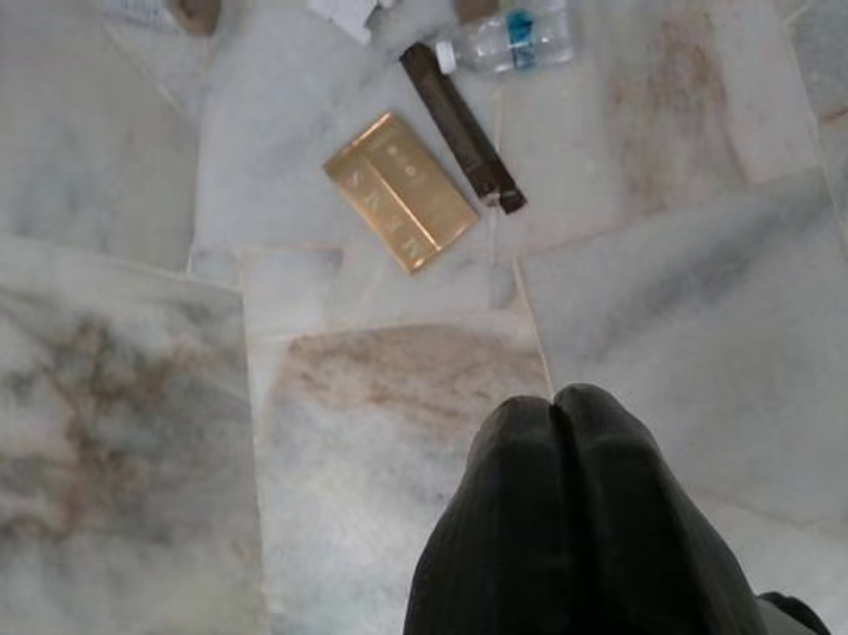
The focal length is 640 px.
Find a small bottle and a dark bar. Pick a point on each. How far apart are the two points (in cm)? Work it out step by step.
Small bottle: at (514, 32), depth: about 60.9 cm
Dark bar: at (462, 129), depth: about 62.2 cm
Offset in the image plane: about 10.1 cm
Depth offset = 62.2 - 60.9 = 1.3 cm
Total distance = sqrt(offset in the image plane^2 + depth offset^2) = sqrt(10.1^2 + 1.3^2) = 10.2 cm
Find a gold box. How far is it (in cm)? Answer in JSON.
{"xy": [398, 190], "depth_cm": 63.5}
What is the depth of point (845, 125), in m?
0.614
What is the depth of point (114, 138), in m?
0.668
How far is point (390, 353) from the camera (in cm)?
65.8
